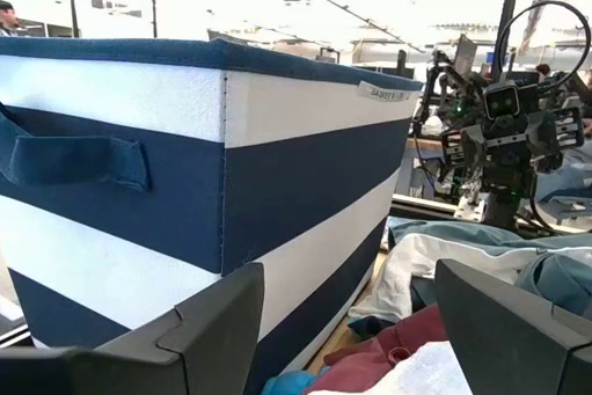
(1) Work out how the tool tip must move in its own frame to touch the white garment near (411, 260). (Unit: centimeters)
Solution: In the gripper's frame, the offset from the fingertips to the white garment near (411, 260) is 9.8 cm right, 14.6 cm down and 29.4 cm forward.
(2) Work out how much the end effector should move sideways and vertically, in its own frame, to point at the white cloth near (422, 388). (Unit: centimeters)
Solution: Aligning the claw with the white cloth near (422, 388) in the gripper's own frame takes 4.5 cm right and 9.9 cm down.
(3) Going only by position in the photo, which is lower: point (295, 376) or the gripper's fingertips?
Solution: In the photo, point (295, 376) appears lower than the gripper's fingertips.
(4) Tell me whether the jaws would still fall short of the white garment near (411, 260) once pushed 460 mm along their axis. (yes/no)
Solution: No
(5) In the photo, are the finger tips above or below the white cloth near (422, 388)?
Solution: The finger tips appear above the white cloth near (422, 388) in the photo.
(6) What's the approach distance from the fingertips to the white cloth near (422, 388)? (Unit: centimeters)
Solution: Measured along the approach axis, the fingertips are short of the white cloth near (422, 388) by 5.6 cm.
